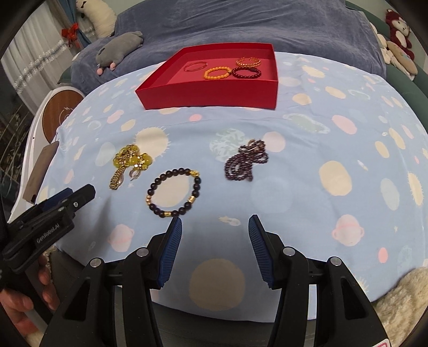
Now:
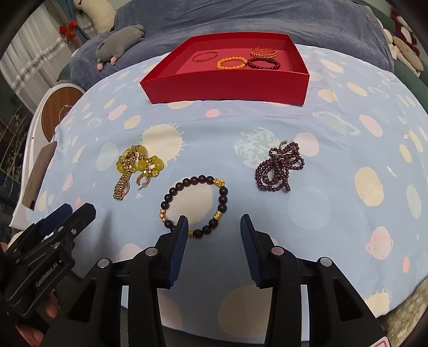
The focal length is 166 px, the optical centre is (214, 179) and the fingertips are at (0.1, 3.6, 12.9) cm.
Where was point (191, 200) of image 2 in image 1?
[171, 187]
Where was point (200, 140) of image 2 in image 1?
[182, 140]
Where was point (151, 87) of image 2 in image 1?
[145, 95]
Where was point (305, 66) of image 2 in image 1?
[277, 74]
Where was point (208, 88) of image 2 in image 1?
[193, 96]
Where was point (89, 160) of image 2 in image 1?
[89, 158]
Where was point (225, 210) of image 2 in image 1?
[198, 195]
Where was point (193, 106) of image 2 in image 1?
[180, 111]
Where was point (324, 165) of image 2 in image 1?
[289, 159]
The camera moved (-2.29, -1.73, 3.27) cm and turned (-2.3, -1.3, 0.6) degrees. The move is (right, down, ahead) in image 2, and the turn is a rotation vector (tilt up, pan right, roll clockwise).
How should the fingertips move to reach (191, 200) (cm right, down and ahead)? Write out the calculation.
Match in image 1: (171, 187)
Lens distortion: small
With the camera's turn undone = (171, 187) rotated by (2.3, 1.3, -0.6) degrees = (175, 181)
Shift in y = 181 - 200 = -19 px
Pixels from centre = 181 - 179 = 2 px
Depth = (focal length × move down - pixels from centre × move ahead) / shift = (166 × (-1.73) - 2 × 3.27) / (-19) = (-287.18 - 6.54) / (-19) = -293.72 / (-19) = 15.5 cm
Right of the camera = (x - centre x) × depth / focal length = (191 - 214) × 15.5 / 166 = -2.1 cm
Down from the camera = (y - centre y) × depth / focal length = (200 - 179) × 15.5 / 166 = 2.0 cm
Offset = (right, down, depth) - fingertips = (-2.1, 2.0, 15.5) - (0.1, 3.6, 12.9) = (-2.2, -1.6, 2.6) cm
Is that point where the fingertips would close? no
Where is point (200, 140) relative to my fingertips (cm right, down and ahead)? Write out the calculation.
Match in image 1: (182, 140)
Lens distortion: small
With the camera's turn undone = (182, 140) rotated by (2.3, 1.3, -0.6) degrees = (185, 133)
Shift in x = 185 - 200 = -15 px
Pixels from centre = 185 - 214 = -29 px
Depth = (focal length × move right - pixels from centre × move ahead) / shift = (166 × (-2.29) - (-29) × 3.27) / (-15) = (-380.14 - (-94.83)) / (-15) = -285.31 / (-15) = 19.0 cm
Right of the camera ≈ -1.7 cm
Down from the camera ≈ -4.6 cm
Offset = (right, down, depth) - fingertips = (-1.7, -4.6, 19.0) - (0.1, 3.6, 12.9) = (-1.8, -8.2, 6.1) cm
Is that point where the fingertips would close? no
